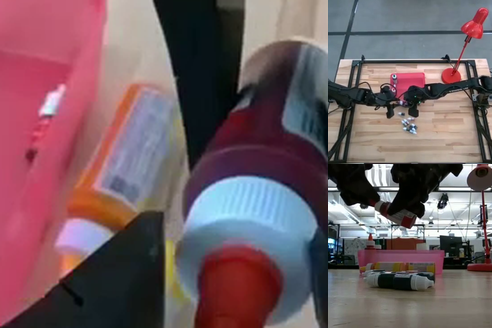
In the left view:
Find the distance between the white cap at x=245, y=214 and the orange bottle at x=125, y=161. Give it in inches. The distance is about 6.8 inches.
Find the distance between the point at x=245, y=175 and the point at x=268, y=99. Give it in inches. The distance is about 1.2 inches.
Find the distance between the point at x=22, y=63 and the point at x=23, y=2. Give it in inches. The distance is about 1.5 inches.
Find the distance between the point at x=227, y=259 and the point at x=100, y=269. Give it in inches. The distance is about 1.2 inches.
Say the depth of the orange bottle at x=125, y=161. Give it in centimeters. The orange bottle at x=125, y=161 sits about 27.4 centimeters away.
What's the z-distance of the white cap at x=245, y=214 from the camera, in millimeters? Maybe 103 millimeters.
